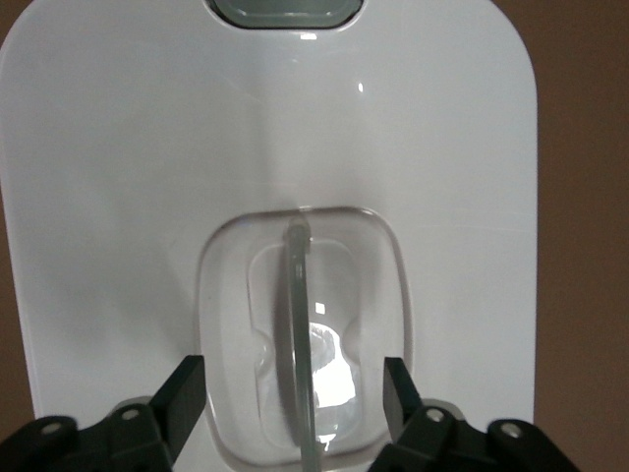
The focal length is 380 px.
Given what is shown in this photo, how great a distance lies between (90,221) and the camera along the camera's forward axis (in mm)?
161

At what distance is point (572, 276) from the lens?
0.193m

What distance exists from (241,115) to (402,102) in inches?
2.76

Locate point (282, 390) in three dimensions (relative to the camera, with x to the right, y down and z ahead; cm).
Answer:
(-1.7, 7.2, 18.2)

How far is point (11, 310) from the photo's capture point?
16.4 cm

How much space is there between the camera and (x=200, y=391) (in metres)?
0.152

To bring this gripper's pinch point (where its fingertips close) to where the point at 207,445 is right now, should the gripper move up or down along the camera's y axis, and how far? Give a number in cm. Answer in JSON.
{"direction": "down", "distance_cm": 3.7}

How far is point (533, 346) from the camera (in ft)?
0.623

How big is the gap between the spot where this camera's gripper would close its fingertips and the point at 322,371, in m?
0.021

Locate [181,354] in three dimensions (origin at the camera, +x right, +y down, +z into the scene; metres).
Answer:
(-0.063, 0.052, 0.174)

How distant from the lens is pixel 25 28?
14.8 cm

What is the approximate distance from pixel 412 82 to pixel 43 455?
17.9cm

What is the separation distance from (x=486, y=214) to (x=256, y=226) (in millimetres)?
107

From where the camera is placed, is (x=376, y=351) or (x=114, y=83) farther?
(x=376, y=351)

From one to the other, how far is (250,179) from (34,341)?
0.119 m

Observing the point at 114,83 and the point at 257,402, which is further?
the point at 257,402

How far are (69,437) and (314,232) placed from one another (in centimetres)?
11.1

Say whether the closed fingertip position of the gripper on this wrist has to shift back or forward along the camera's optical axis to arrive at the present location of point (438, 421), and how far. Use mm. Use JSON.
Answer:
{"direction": "back", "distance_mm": 58}

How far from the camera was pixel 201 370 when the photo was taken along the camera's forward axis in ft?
0.505

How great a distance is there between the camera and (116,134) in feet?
0.515

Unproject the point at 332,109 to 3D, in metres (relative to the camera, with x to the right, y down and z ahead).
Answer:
(0.006, -0.056, 0.164)

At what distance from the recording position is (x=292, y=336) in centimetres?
17.7

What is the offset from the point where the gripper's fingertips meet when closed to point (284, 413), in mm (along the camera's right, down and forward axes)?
(-6, 22, 19)

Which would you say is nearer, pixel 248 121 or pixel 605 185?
pixel 248 121

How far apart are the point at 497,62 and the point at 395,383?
144 mm
